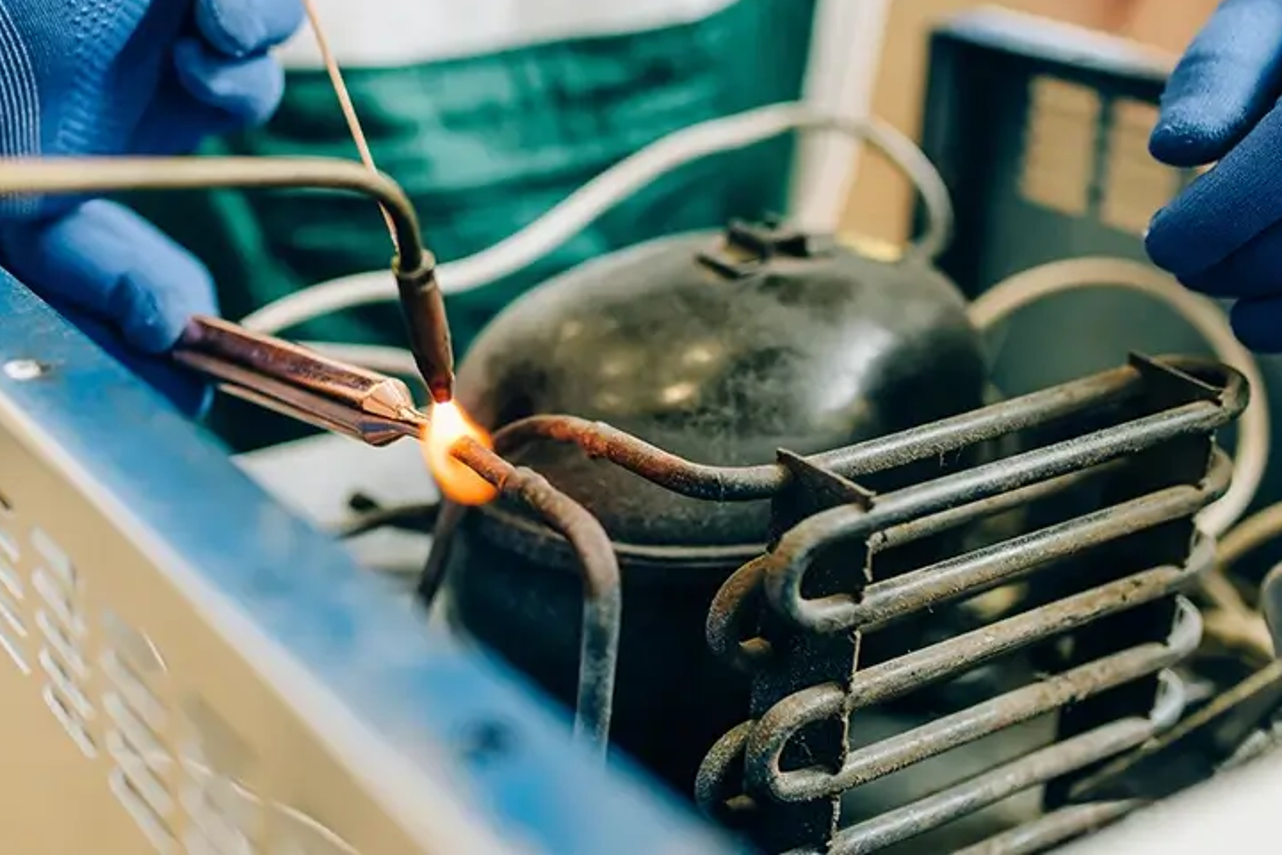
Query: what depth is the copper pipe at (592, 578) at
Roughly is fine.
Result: Roughly 0.67 m
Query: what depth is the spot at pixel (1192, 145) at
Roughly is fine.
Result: Roughly 0.79 m
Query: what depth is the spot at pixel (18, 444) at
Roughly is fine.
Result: Roughly 0.63 m
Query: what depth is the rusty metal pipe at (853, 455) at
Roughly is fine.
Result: Roughly 0.67 m
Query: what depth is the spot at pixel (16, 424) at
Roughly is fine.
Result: Roughly 0.63 m
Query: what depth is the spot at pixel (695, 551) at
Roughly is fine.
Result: Roughly 0.76 m
